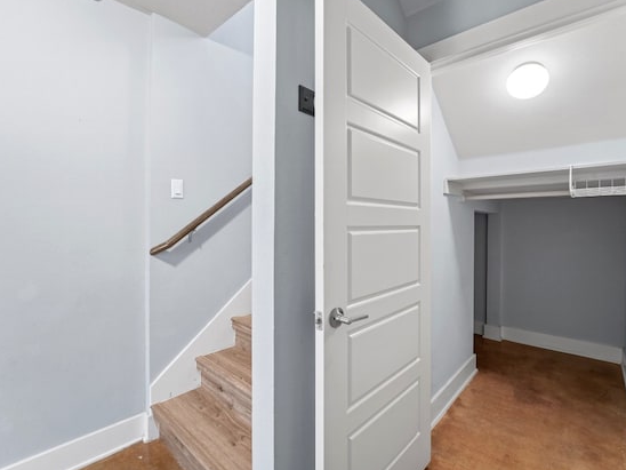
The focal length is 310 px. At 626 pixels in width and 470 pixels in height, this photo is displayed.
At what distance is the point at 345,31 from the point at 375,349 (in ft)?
3.73

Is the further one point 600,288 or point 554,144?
point 600,288

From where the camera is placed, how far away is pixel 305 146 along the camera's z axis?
1162mm

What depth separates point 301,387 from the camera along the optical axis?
3.84 feet

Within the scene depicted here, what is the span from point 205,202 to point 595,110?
2.35 meters

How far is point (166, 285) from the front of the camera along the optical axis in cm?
192

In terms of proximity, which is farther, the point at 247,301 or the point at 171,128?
the point at 247,301

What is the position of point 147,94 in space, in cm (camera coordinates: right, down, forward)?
(-96, -83, 186)

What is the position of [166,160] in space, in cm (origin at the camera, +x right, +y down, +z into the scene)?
(-88, -45, 191)

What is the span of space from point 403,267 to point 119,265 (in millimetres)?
1539

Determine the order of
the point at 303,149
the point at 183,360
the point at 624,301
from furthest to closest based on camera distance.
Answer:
the point at 624,301, the point at 183,360, the point at 303,149

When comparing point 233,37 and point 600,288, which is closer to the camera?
point 233,37

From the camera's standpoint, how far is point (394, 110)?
1290mm

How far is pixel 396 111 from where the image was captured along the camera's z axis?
1303 millimetres

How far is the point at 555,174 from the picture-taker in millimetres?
1827

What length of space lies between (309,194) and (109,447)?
1.77 m

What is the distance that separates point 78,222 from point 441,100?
223 centimetres

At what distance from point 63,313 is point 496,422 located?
8.29 feet

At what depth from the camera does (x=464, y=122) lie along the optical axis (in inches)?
80.1

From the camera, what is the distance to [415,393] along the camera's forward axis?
1.46 meters

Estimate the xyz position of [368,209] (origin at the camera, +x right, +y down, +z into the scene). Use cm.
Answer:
(21, -9, 115)

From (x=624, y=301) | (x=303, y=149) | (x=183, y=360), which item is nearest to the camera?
(x=303, y=149)

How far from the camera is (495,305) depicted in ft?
10.9
